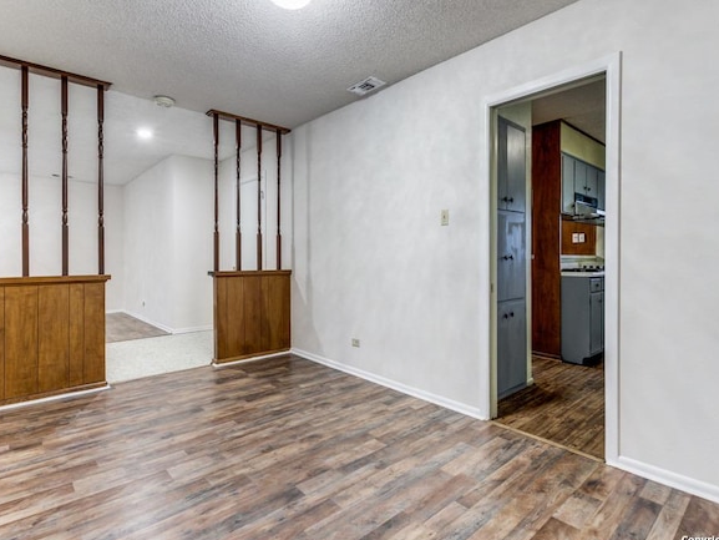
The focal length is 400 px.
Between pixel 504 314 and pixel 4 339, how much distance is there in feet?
12.6

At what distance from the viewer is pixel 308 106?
157 inches

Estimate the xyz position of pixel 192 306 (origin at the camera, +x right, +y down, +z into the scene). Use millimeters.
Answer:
(-2618, 562, 6345)

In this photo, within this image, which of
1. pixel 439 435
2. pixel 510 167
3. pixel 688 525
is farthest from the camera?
pixel 510 167

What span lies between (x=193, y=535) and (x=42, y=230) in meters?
8.10

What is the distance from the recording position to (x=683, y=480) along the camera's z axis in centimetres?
194

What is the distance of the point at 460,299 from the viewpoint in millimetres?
2954

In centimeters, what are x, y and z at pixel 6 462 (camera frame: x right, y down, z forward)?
(-195, 106, 227)

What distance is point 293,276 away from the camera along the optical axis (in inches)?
188

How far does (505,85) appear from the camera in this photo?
2645 millimetres

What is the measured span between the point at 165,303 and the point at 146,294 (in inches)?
43.3

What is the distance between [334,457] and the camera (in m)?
2.30

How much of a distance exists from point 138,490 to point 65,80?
3195 millimetres

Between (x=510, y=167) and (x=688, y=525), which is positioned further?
(x=510, y=167)

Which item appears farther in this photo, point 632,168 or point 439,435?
point 439,435

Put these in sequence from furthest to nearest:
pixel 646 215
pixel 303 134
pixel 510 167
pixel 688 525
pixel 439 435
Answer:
1. pixel 303 134
2. pixel 510 167
3. pixel 439 435
4. pixel 646 215
5. pixel 688 525

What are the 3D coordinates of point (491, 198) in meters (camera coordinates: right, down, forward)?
(0.93, -0.50, 2.78)

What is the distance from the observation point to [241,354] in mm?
4393

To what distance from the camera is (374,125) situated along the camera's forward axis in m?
3.66

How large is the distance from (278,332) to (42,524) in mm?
3009

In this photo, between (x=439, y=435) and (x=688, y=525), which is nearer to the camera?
(x=688, y=525)

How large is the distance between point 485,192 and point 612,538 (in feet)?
6.51

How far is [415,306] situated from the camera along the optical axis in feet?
10.8
